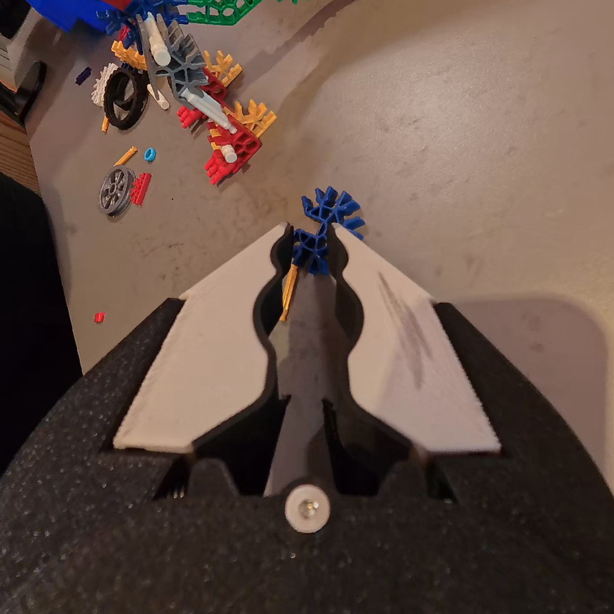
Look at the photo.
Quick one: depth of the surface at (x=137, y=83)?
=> 266 millimeters from the camera.
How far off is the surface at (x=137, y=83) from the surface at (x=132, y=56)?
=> Somewhere around 18 millimeters.
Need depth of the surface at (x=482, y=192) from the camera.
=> The surface at (x=482, y=192) sits about 127 millimeters away.
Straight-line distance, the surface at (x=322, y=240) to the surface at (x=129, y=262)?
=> roughly 155 millimeters
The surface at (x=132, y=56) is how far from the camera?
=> It's about 257 millimeters away.
